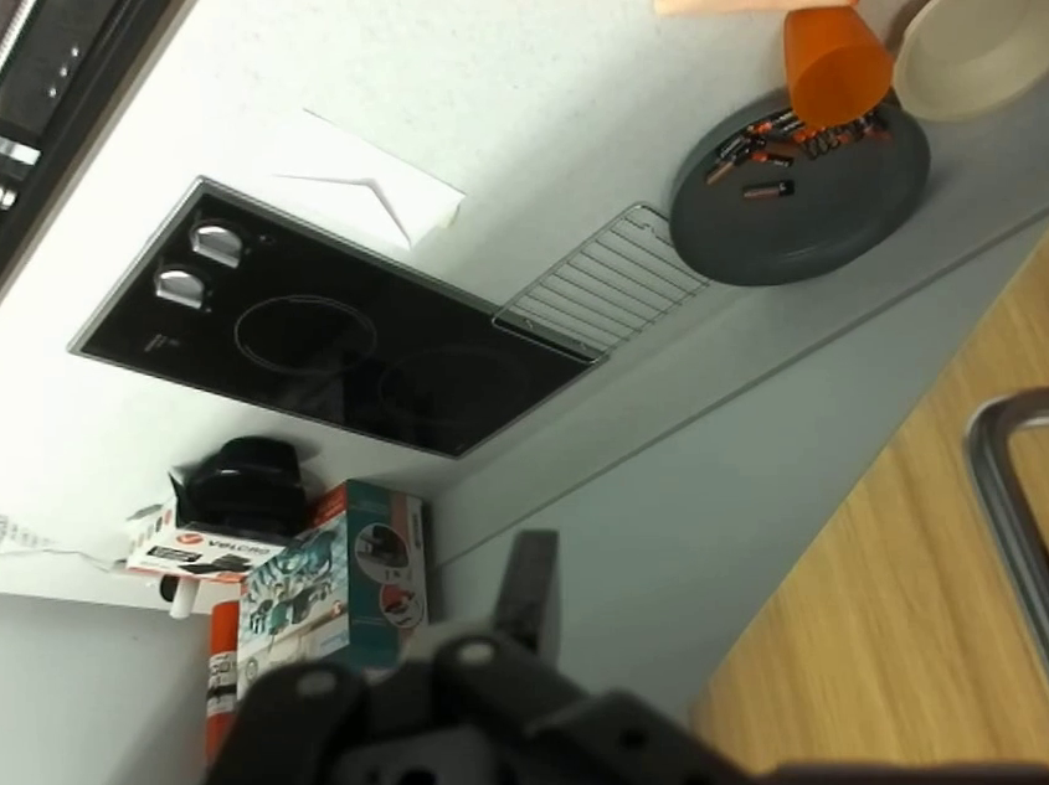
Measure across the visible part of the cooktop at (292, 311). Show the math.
Actual size ≈ 48.8 cm
Endpoints: (137, 265), (556, 391)
Size in pixels = √((556 - 137)² + (391 - 265)²) = 438 px
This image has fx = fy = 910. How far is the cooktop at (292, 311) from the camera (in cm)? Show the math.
Depth = focal length · actual size / size in pixels = 910 · 48.8 / 438 = 101.4 cm
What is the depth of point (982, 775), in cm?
9.6
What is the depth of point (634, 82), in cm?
75.6
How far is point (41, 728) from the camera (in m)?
1.427
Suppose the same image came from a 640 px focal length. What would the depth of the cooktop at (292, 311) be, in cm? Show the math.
Depth = focal length · actual size / size in pixels = 640 · 48.8 / 438 = 71.3 cm
